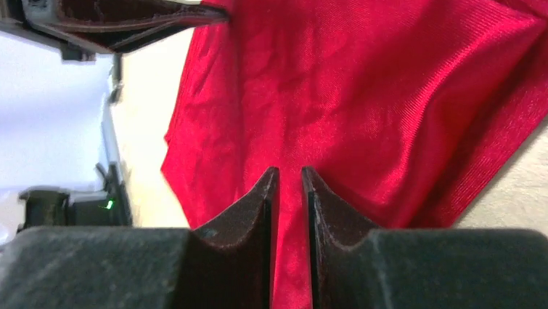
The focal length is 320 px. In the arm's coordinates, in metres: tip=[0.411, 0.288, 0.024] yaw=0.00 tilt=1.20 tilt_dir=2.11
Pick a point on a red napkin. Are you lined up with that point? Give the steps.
Red napkin: pixel (384, 72)
Going straight down, the gripper lands at: (307, 171)
Offset right in the image: about 0.045 m
Offset up in the image: about 0.041 m
Image right, in the arm's axes = (cos(yaw), sin(yaw)) = (cos(0.00), sin(0.00)) = (1.000, 0.000)
Image up, in the arm's axes = (-sin(yaw), cos(yaw)) = (0.000, 1.000)
Move = offset right * image right + offset up * image up = 0.045 * (1.000, 0.000) + 0.041 * (0.000, 1.000) = (0.045, 0.041) m
Target = tip + move = (0.411, 0.288) + (0.045, 0.041) = (0.456, 0.329) m
Length of the move = sqrt(0.045^2 + 0.041^2) = 0.061 m
Lined up (within 0.02 m)? 0.061 >= 0.02, so no
